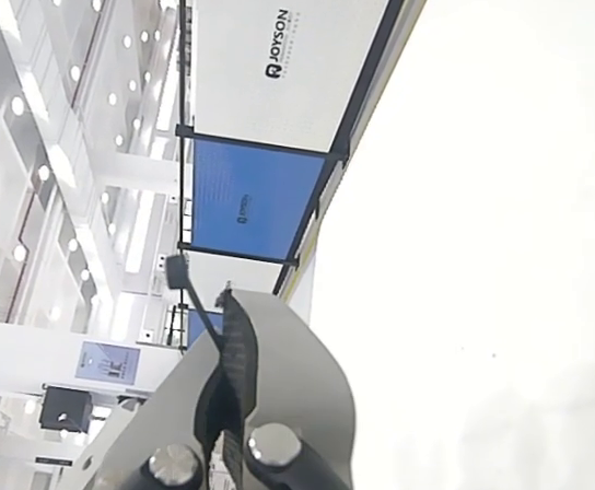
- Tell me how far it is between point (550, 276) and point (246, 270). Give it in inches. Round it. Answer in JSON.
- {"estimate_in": 156}
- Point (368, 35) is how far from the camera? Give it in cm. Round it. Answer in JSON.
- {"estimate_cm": 258}
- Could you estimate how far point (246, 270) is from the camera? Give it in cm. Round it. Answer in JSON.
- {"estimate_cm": 412}
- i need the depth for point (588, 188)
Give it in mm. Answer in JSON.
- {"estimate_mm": 201}
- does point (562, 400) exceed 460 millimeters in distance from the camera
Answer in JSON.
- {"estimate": false}
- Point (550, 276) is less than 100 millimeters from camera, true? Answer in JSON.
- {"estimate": false}
